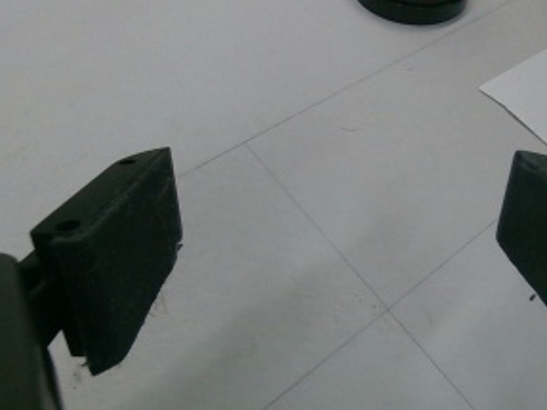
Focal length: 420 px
Query: distance from camera to point (122, 178)? (in millimeters) A rough figure will do. Just the number.
Result: 88
Query: Depth reading at point (50, 185)? (in millimeters) A rough figure will do. Just the number.
Result: 173
Query: Of point (410, 241) and point (431, 44), is the latter farther from the camera?
Result: Yes
Query: Point (410, 241) to point (222, 260), how far? (in millimeters) A rough figure will do. Just the number.
Result: 72
Query: Compute the depth of point (195, 54) in camera coordinates. (in millimeters) A rough figure will do. Just the number.
Result: 214
Query: Tell me how far it is between point (195, 54) and point (405, 170). (in millimeters) A rough figure will do. Just the number.
Result: 120
Query: Roughly how far is point (431, 44) from point (50, 185) in the actual scene? (in millimeters) A rough figure will do. Just the number.
Result: 194
